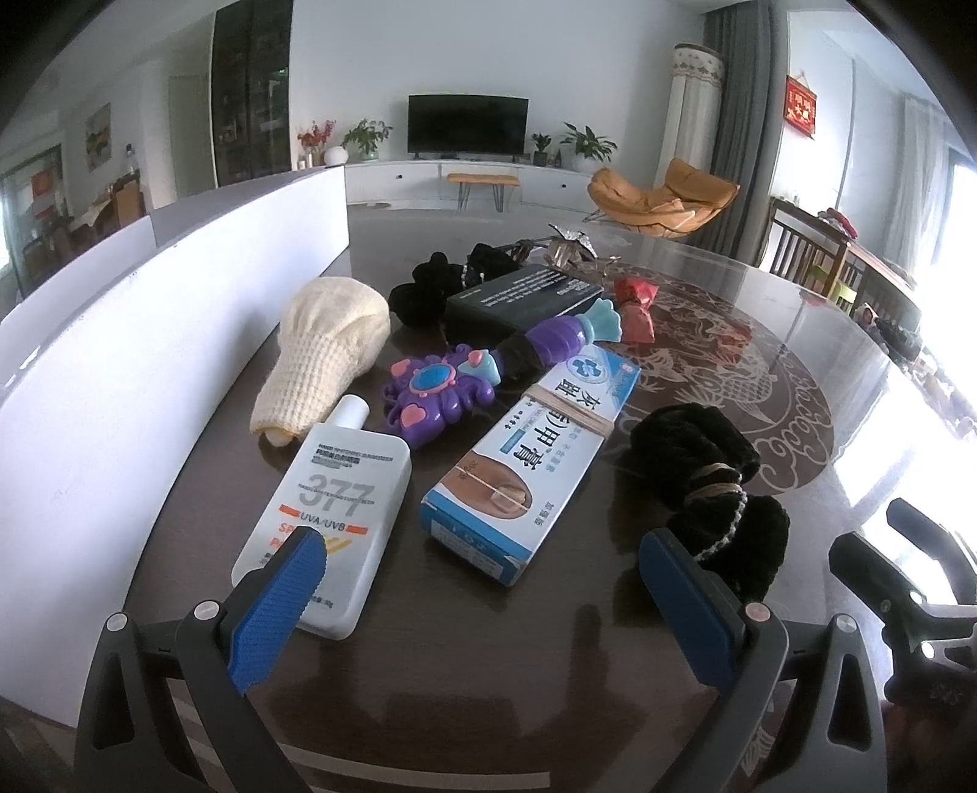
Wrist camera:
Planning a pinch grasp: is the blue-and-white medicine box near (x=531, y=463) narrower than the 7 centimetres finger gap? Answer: yes
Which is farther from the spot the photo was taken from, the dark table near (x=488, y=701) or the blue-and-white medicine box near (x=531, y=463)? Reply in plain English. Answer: Given the dark table near (x=488, y=701) and the blue-and-white medicine box near (x=531, y=463), the farther one from the lens is the blue-and-white medicine box.
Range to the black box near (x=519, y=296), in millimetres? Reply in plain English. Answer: The estimated depth of the black box near (x=519, y=296) from the camera is 253 millimetres.
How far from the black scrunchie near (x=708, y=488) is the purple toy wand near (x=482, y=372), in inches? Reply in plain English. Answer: The vector from the purple toy wand near (x=482, y=372) to the black scrunchie near (x=708, y=488) has a length of 5.0 inches.
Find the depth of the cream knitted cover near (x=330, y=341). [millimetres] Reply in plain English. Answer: The estimated depth of the cream knitted cover near (x=330, y=341) from the camera is 200 millimetres.
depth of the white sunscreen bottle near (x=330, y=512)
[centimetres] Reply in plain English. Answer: In camera coordinates, the white sunscreen bottle near (x=330, y=512) has a depth of 14.4 centimetres.
